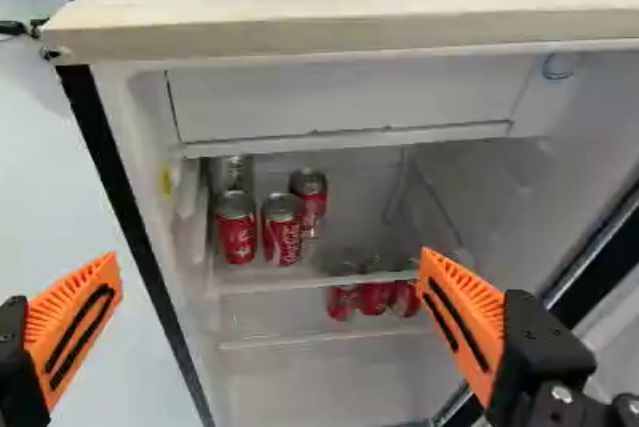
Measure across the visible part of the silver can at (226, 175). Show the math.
Physical size ≈ 6.1 cm
Opposite edges: (210, 175), (251, 175)
Apparent size = 251 − 210 = 41 px
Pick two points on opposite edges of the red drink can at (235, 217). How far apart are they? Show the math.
Physical size ≈ 11.0 cm
Opposite edges: (233, 190), (239, 263)
Apparent size = √((239 − 233)² + (263 − 190)²) = 73 px
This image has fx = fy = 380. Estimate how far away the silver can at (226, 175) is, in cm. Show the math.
Distance from the camera = focal length × physical size / apparent size = 380 × 6.1 / 41 = 56.5 cm
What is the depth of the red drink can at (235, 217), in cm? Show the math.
Distance from the camera = focal length × physical size / apparent size = 380 × 11.0 / 73 = 57.3 cm
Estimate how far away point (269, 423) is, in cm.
72.6
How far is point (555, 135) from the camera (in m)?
0.384
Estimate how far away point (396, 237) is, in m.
0.815
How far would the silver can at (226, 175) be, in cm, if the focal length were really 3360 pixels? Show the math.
Distance from the camera = focal length × physical size / apparent size = 3360 × 6.1 / 41 = 499.9 cm
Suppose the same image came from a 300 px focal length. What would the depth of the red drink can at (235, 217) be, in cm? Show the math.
Distance from the camera = focal length × physical size / apparent size = 300 × 11.0 / 73 = 45.2 cm
